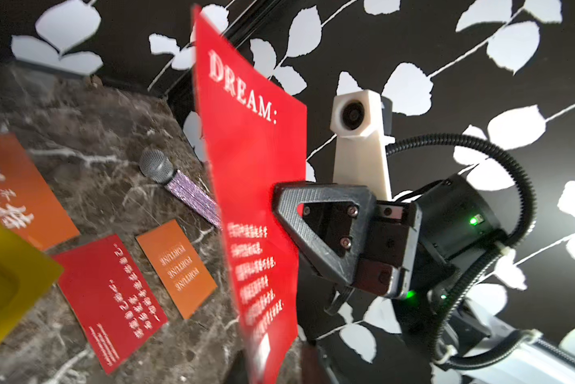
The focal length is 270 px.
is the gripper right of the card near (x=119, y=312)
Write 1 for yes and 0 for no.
1
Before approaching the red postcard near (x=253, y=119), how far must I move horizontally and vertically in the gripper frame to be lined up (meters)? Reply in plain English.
In the gripper's own frame, pointing the fingers straight at the red postcard near (x=253, y=119) calls for a shift of 0.009m left and 0.065m up.
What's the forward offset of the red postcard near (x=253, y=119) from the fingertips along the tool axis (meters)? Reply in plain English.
Only counting the approach direction, the red postcard near (x=253, y=119) is forward of the fingertip plane by 0.068m.
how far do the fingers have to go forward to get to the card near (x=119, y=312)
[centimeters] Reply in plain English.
Depth-wise, along the approach, the card near (x=119, y=312) lies in front of the fingers by 18.8cm.
